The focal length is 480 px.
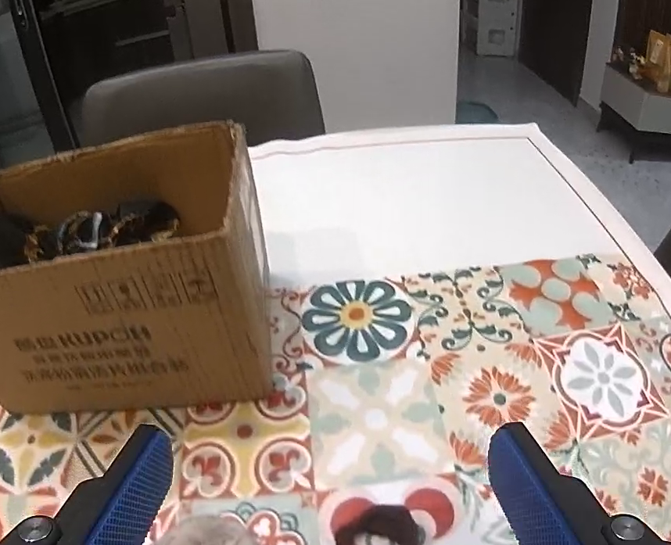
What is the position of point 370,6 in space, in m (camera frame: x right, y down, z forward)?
(0.100, -0.760, 1.226)

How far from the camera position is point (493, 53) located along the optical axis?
10.599ft

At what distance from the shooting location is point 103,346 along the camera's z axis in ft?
0.910

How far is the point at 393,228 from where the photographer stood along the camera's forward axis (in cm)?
48.4

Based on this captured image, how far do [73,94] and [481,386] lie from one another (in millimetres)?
3664

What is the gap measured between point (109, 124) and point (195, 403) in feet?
1.697

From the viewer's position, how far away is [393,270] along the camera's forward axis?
1.431 ft

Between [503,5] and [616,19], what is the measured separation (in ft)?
4.185

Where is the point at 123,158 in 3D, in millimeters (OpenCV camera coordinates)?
(-166, -92, 348)

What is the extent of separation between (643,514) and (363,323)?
0.262 m

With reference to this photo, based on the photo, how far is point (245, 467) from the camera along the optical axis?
29.8 centimetres

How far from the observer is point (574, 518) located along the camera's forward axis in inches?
2.89

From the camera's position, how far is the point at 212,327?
0.276m

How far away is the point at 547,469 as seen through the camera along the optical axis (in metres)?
0.090

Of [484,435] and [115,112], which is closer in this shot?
[484,435]

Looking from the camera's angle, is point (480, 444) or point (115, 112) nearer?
point (480, 444)

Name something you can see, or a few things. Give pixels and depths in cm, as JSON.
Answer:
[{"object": "cardboard box", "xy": [120, 354], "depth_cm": 28.4}, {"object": "patterned tablecloth", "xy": [597, 370], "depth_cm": 33.6}]

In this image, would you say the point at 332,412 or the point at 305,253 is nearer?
the point at 332,412
